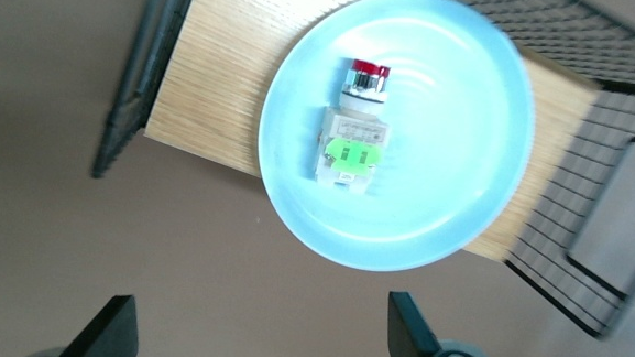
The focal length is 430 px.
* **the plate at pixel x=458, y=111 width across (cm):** 18
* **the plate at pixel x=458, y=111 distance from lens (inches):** 12
